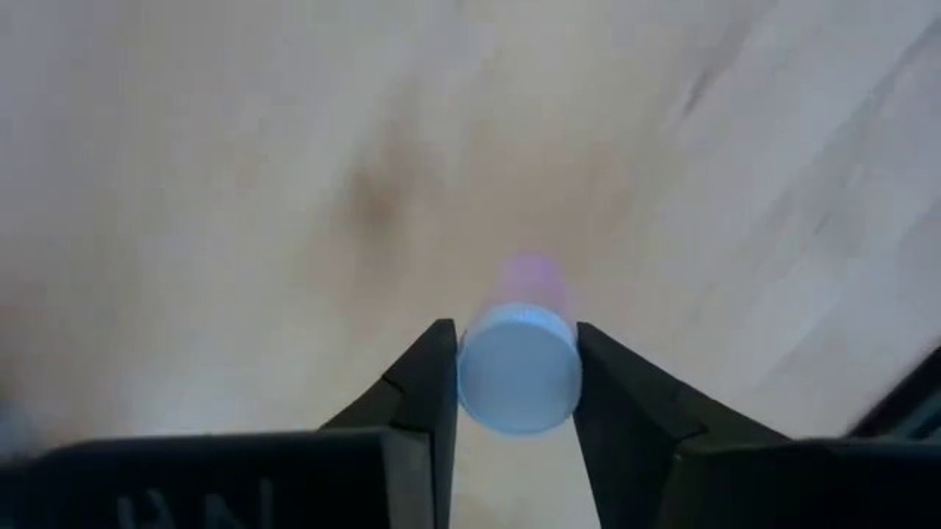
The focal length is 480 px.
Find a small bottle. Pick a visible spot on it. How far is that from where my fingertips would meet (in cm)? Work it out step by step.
Where the fingertips would meet: pixel (518, 352), depth ≈ 11.0 cm
Small bottle: pixel (518, 357), depth ≈ 8.9 cm
Forward = object depth - fingertip depth = 8.9 - 11.0 = -2.1 cm
Right of the fingertips ≈ -0.2 cm
Down from the fingertips ≈ -0.3 cm
Distance = sqrt(forward^2 + right^2 + down^2) = sqrt((-2.1)^2 + (-0.2)^2 + (-0.3)^2) = 2.1 cm
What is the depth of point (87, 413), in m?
0.212
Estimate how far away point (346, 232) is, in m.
0.185
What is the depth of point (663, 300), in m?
0.187
